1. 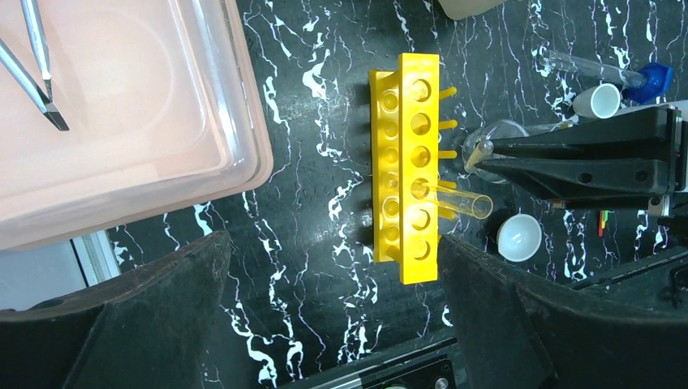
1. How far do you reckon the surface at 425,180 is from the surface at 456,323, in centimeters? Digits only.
23.9
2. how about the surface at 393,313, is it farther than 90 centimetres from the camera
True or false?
false
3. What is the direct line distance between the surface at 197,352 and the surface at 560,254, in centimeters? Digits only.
54.7
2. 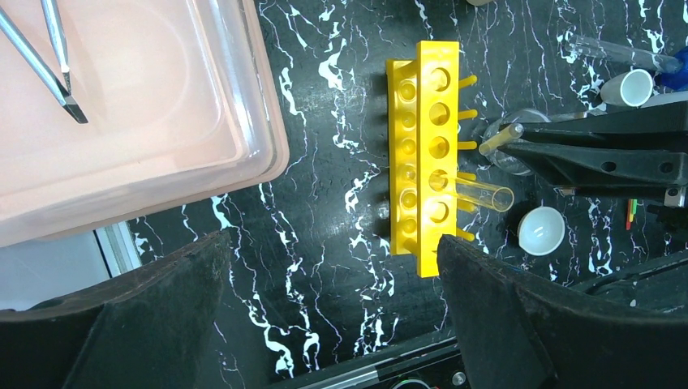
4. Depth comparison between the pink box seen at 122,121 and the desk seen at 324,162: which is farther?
desk
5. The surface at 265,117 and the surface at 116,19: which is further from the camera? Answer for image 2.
surface at 116,19
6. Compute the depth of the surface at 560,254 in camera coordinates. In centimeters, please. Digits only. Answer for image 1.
51.4
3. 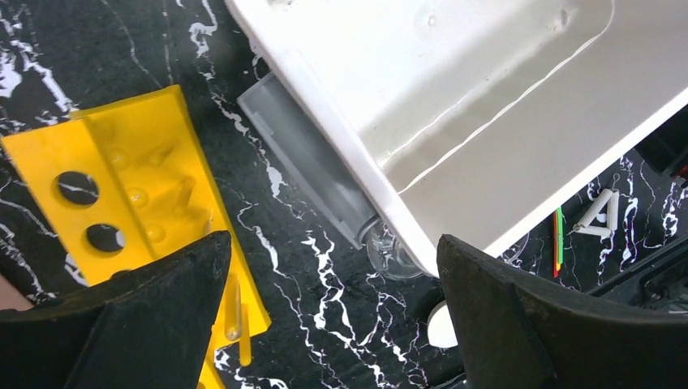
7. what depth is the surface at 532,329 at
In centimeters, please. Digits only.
7.7
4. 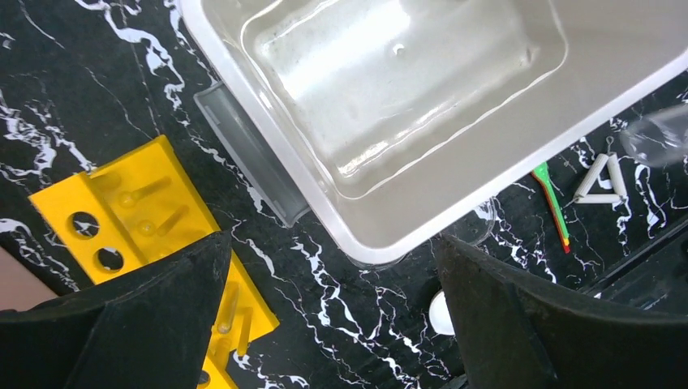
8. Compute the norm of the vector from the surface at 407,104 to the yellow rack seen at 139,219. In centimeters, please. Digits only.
28.8
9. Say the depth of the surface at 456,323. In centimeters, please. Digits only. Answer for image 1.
12.8
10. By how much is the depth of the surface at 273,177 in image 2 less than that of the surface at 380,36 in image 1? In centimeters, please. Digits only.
12.3
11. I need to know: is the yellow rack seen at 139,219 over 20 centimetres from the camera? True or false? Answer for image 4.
true
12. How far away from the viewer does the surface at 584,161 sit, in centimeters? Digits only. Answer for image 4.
40.5
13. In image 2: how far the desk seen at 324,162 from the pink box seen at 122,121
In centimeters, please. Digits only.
21.2
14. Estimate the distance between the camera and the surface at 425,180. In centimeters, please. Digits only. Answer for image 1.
35.4
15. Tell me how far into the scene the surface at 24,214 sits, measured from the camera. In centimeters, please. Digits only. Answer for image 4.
33.3
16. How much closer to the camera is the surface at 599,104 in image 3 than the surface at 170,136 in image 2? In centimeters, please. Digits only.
9.3
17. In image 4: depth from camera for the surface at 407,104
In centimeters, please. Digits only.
35.8
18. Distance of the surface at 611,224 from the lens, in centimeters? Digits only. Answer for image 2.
49.8
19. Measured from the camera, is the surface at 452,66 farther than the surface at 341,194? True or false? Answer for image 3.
true
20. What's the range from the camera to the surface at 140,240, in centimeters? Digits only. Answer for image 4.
34.2
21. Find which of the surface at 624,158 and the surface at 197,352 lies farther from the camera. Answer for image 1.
surface at 624,158
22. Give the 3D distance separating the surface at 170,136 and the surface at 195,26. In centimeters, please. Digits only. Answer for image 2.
11.1
